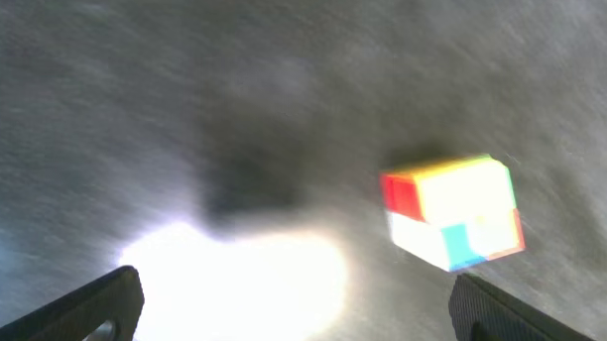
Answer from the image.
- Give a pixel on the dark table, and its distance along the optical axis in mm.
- (279, 73), 209 mm
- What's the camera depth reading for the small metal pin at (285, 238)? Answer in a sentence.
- I can't tell, because I don't see any small metal pin.
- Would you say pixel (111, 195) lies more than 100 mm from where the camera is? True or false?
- True
